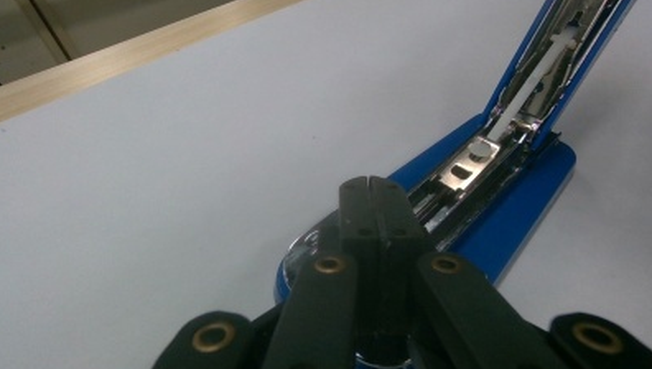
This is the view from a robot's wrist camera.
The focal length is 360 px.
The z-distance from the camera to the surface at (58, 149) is 186 millimeters.
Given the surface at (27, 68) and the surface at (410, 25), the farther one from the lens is the surface at (27, 68).
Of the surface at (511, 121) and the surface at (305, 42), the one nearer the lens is the surface at (511, 121).
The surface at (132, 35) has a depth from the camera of 1215 millimeters.
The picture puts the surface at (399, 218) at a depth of 84 millimeters.
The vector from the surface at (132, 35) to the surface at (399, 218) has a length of 1412 millimeters.
